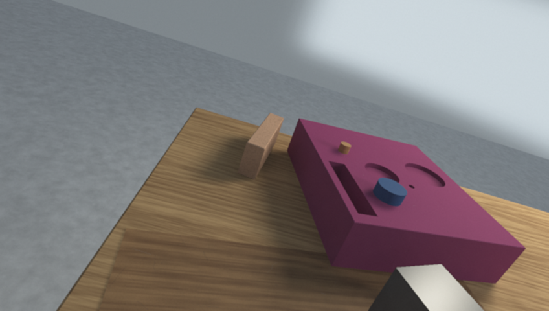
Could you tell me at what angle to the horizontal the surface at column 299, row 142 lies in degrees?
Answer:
roughly 90°
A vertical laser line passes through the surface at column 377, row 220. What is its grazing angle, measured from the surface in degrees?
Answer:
roughly 90°
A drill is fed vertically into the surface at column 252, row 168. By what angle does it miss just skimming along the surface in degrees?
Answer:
roughly 0°
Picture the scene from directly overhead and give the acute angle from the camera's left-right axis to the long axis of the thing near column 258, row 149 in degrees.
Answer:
roughly 77°
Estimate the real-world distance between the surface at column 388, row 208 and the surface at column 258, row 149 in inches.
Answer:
roughly 5 inches
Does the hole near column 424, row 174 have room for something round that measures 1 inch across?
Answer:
yep
